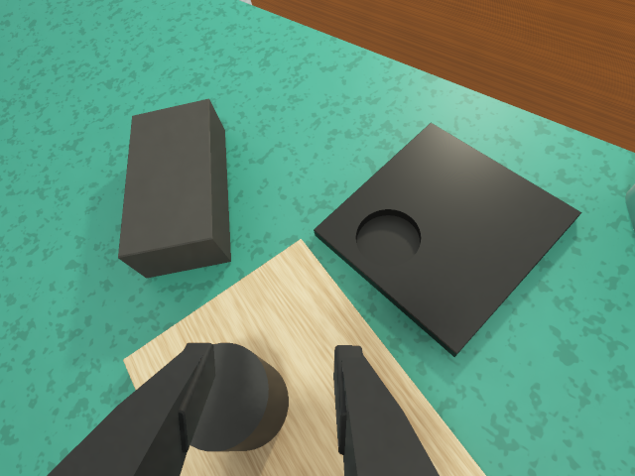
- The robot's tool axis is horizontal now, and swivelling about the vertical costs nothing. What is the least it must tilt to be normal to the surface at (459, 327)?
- about 90°
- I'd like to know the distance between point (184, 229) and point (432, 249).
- about 15.0 centimetres
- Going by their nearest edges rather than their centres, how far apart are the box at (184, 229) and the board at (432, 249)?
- about 5.8 centimetres
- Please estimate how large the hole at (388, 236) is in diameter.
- about 4.0 centimetres
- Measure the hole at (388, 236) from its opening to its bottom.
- about 0.8 centimetres
